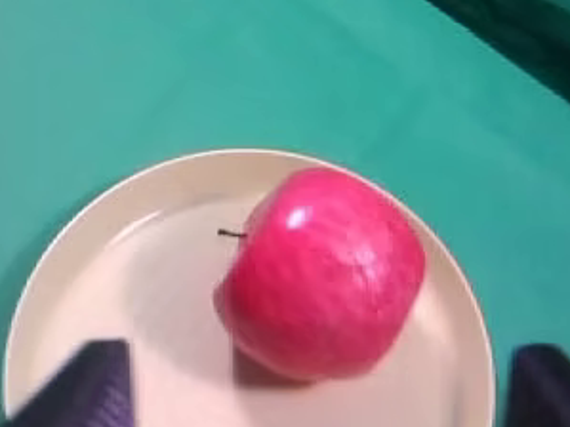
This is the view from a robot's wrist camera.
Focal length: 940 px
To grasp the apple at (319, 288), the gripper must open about 2.9 in.
